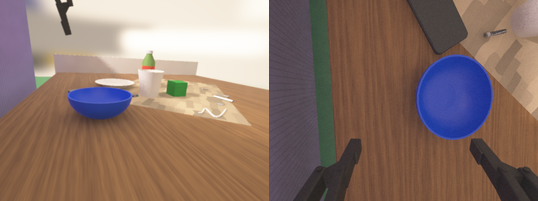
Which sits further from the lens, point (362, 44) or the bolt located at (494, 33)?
the bolt located at (494, 33)
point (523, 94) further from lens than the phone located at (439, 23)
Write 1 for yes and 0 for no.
1
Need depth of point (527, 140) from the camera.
about 16.0 inches
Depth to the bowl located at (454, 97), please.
about 13.3 inches
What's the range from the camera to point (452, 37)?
about 12.6 inches
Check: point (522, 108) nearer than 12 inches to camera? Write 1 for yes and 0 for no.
0
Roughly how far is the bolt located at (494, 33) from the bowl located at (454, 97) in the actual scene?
about 5.7 inches
